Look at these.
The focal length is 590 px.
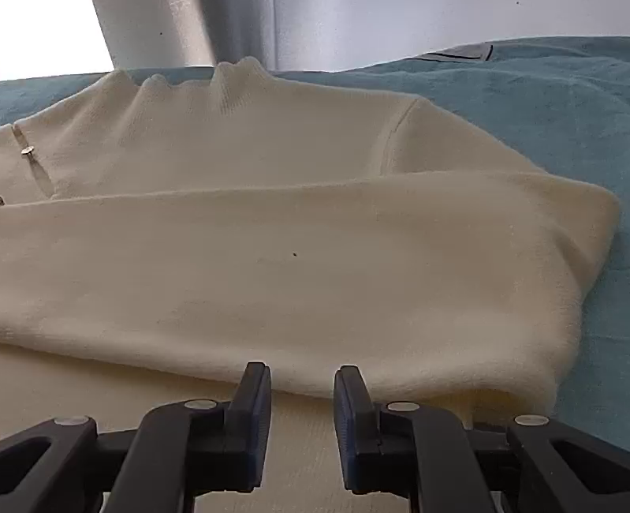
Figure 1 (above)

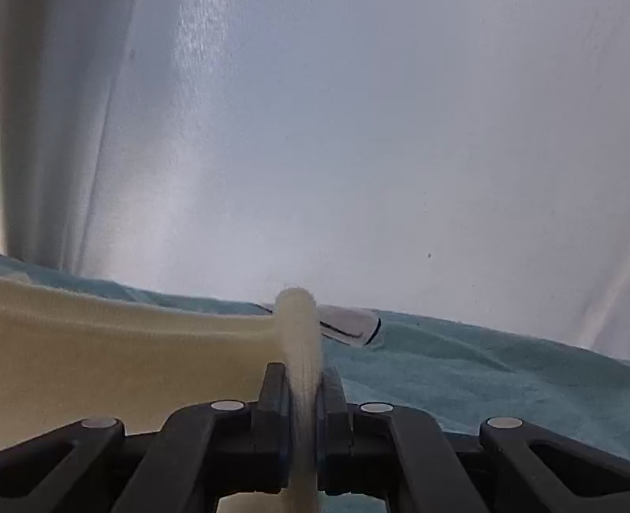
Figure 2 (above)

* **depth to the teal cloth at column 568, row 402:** 28.2 cm
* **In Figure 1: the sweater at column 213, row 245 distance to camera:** 25.7 cm
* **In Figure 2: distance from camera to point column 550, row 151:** 30.4 cm
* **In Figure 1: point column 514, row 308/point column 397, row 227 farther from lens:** point column 397, row 227
